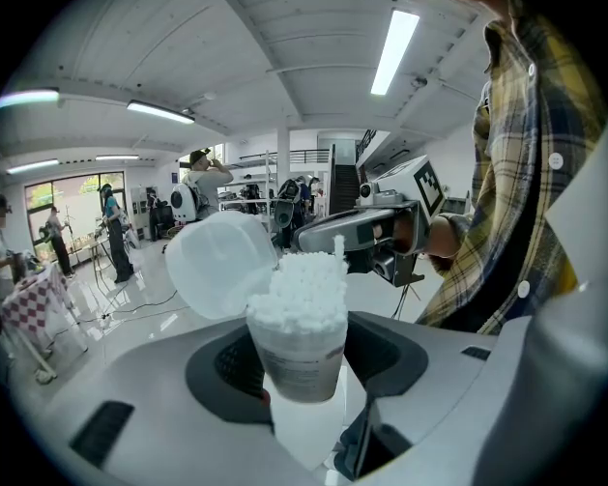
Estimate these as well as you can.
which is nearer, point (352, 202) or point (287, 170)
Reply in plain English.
The nearer one is point (287, 170).

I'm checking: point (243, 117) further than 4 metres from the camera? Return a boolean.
false

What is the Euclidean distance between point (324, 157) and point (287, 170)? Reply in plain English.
About 6.21 metres apart.

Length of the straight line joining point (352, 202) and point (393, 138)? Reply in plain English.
~3.20 metres

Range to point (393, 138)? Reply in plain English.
The camera is 2.78 metres from point (393, 138).

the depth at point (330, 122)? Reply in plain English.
The camera is 2.53 metres from point (330, 122).

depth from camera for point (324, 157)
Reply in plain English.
Depth: 7.87 metres.

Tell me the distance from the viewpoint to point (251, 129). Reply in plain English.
About 2.84 metres from the camera.

